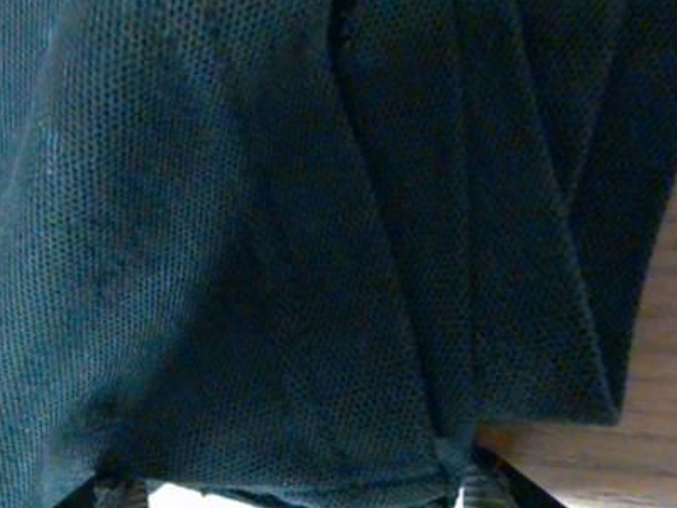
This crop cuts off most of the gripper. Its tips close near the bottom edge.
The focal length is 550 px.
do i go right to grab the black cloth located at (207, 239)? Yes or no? no
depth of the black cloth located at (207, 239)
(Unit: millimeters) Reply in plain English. From the viewpoint of this photo, the black cloth located at (207, 239) is 77 mm away.
